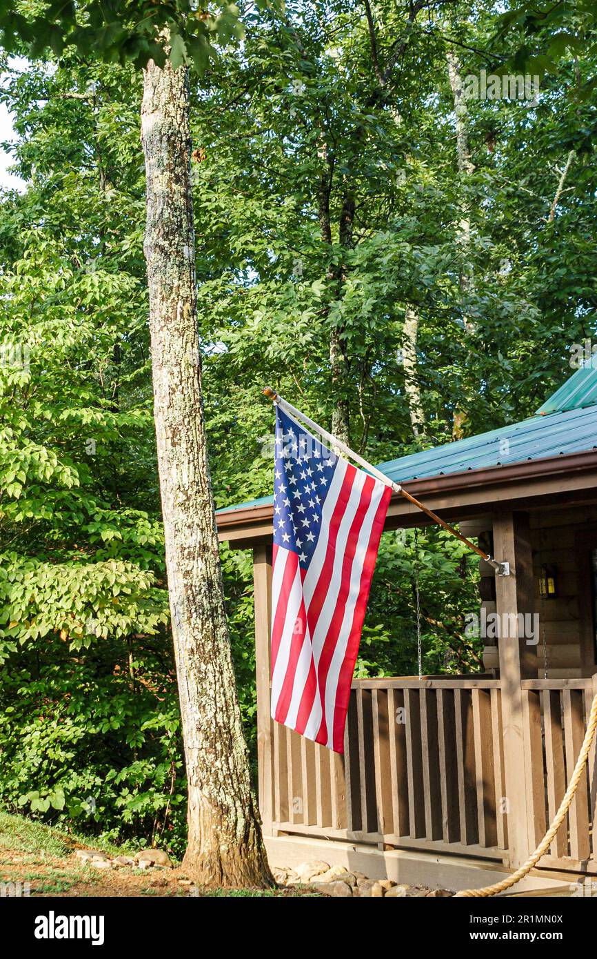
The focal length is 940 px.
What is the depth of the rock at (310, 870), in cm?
730.1
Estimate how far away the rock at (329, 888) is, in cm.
665.6
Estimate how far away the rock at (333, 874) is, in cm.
715.2
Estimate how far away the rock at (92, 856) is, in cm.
741.6
